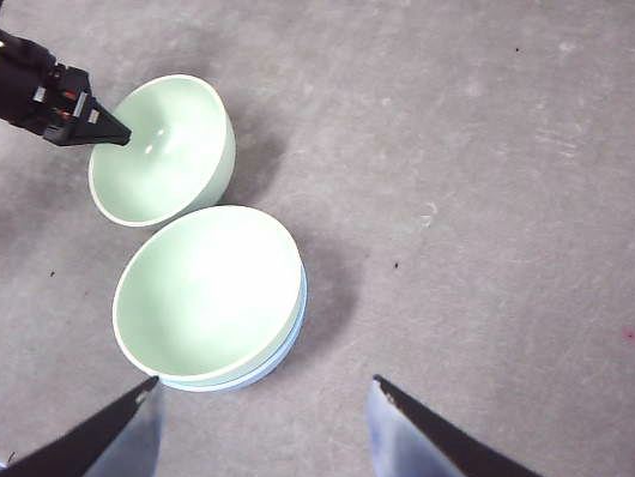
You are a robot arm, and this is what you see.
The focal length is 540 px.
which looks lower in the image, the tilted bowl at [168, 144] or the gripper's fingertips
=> The gripper's fingertips are lower in the image.
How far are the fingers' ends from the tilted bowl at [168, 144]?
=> The gap is 0.424m.
